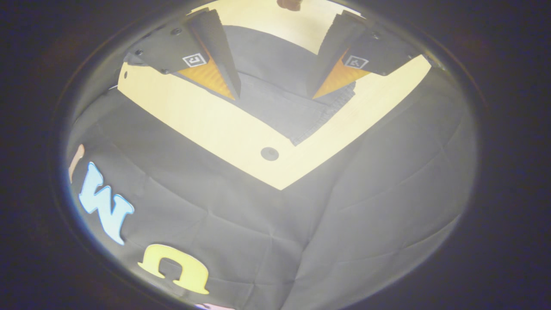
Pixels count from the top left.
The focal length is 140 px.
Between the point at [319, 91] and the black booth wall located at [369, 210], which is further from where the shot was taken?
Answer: black booth wall located at [369, 210]
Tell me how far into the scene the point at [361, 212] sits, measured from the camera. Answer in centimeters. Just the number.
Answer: 44.9
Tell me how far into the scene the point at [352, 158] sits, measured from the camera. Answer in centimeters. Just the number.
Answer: 53.3
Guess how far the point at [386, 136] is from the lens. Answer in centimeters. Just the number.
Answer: 46.2
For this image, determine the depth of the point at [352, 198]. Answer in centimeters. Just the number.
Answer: 48.9
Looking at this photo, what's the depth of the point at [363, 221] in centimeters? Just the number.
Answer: 43.2
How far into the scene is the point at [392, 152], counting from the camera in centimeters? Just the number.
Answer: 43.6
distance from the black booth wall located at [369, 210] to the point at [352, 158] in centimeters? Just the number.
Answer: 28.1
